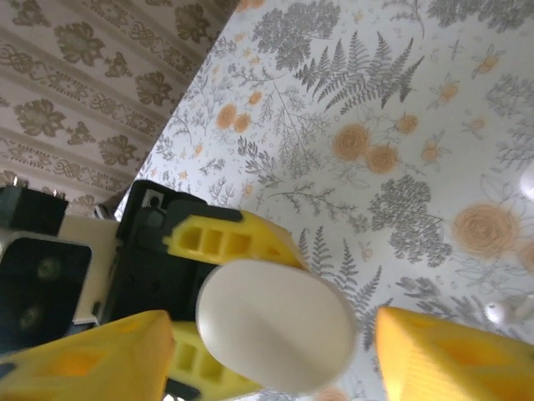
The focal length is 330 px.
[request] Which side should I shove the tiny white earbud at 505,313 from, left or right, so it slides out of the frame across the more distant side edge?
[reply] Right
[request] To centre the tiny white earbud at 505,313 in the shot, which way should the camera pan, left or right?
[reply] Right
